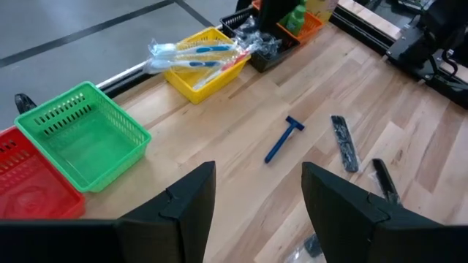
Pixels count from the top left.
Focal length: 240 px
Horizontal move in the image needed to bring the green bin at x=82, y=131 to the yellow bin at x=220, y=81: right.
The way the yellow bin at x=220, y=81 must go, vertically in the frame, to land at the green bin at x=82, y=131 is down.
